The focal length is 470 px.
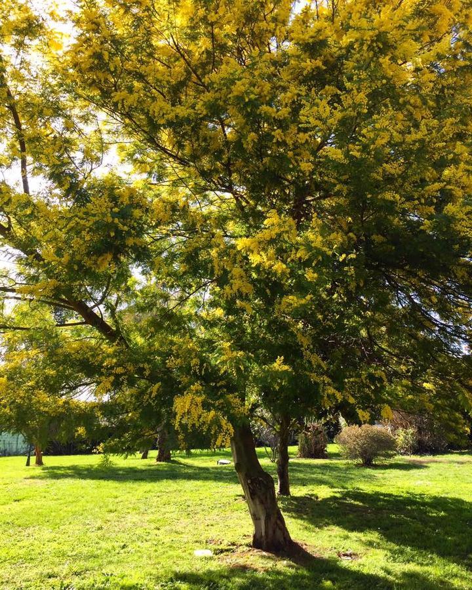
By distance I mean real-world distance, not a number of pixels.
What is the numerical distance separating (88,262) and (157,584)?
152 inches

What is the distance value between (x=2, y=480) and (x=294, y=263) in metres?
13.2

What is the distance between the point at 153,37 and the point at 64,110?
55.2 inches

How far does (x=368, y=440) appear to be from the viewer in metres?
17.2

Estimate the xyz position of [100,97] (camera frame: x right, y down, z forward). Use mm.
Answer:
(-1622, -2368, 5688)

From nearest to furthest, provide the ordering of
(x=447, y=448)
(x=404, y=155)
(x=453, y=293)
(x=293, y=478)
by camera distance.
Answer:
(x=404, y=155)
(x=453, y=293)
(x=293, y=478)
(x=447, y=448)

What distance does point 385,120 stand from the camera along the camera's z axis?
421cm

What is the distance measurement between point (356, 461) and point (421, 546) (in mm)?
12205

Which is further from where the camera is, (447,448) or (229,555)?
(447,448)

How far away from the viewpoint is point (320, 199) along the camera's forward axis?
5.73 m

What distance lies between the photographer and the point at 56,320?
23.1ft

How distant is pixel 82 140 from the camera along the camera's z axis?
6160 mm

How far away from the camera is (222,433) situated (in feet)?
13.8

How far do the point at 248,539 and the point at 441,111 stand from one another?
667 centimetres

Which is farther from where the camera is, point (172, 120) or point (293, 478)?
point (293, 478)

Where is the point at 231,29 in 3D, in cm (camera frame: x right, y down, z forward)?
(-6, -309, 552)

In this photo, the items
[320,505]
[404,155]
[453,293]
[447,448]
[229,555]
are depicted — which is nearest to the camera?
[404,155]

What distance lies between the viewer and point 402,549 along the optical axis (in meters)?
7.10

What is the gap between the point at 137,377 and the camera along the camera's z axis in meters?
4.95

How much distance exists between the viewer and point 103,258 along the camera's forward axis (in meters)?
4.56

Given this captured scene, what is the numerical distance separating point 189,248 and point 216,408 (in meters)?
1.70

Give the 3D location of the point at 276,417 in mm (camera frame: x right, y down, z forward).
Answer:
(794, 2422, 9352)
